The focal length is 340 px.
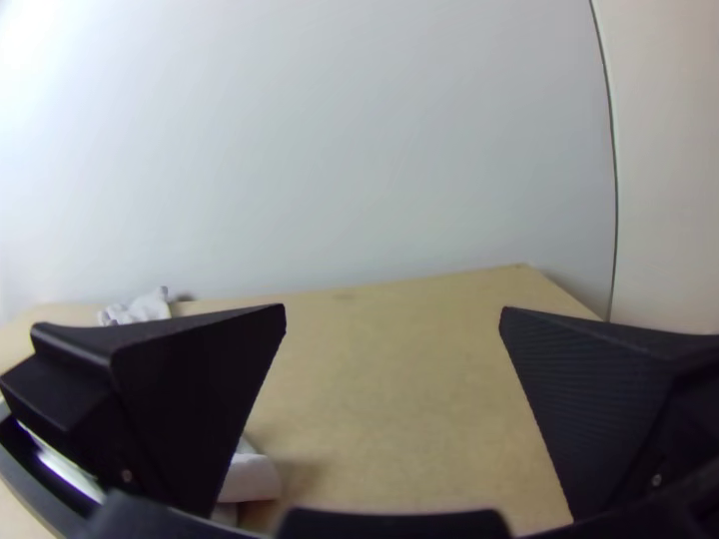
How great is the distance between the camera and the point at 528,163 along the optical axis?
54.2 centimetres

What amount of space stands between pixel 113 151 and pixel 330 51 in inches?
18.83

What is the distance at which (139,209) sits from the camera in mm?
575

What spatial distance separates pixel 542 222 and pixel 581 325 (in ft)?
1.97

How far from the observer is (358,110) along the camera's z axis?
0.52 m

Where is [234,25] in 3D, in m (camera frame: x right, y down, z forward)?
(-0.237, -0.420, 0.465)

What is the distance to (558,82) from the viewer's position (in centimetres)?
48.8

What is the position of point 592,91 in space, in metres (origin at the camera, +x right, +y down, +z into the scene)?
(0.454, -0.340, 0.489)

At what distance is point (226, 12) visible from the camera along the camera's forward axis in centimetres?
45.6

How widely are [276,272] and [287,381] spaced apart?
0.997 ft

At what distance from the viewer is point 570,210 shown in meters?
0.57

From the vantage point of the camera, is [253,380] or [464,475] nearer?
[253,380]

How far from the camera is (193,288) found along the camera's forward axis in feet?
2.05

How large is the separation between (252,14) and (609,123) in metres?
0.72

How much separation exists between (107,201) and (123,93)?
223 millimetres

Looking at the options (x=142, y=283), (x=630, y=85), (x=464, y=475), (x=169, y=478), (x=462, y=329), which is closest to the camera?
(x=169, y=478)

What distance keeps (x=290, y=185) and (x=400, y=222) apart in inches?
7.87

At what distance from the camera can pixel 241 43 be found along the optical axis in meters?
0.48

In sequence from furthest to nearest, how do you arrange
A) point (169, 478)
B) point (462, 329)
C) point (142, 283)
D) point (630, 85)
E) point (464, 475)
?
point (142, 283) → point (630, 85) → point (462, 329) → point (464, 475) → point (169, 478)

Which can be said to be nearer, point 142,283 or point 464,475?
point 464,475

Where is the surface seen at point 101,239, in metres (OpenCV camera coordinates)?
(-0.569, -0.045, 0.594)

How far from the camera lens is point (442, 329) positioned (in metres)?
0.39

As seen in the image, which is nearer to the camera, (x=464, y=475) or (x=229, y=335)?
(x=229, y=335)
